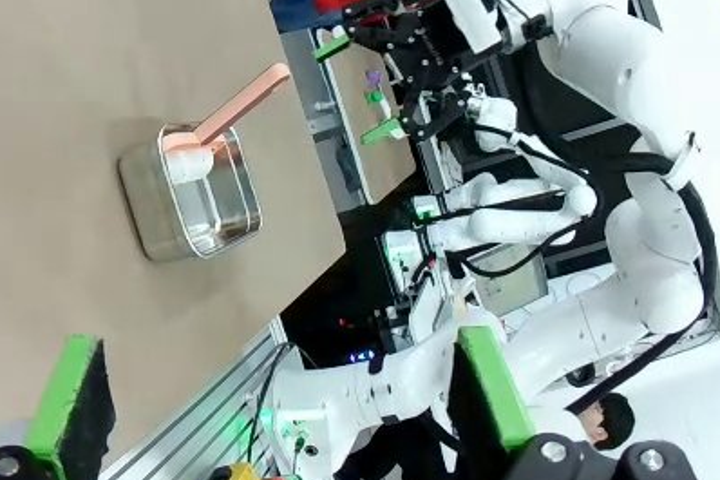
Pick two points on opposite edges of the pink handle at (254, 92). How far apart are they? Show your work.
True span ≈ 11.1 cm
Opposite edges: (197, 140), (286, 66)
Span in the image = √((286 - 197)² + (140 - 66)²) = 116 px
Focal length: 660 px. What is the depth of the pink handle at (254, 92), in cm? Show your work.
Distance = focal length · true span / span in the image = 660 · 11.1 / 116 = 63.2 cm
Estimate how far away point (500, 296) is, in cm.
296.7
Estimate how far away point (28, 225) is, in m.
0.461
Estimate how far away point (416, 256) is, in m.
2.130
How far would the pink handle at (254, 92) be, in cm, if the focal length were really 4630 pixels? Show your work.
Distance = focal length · true span / span in the image = 4630 · 11.1 / 116 = 443.0 cm
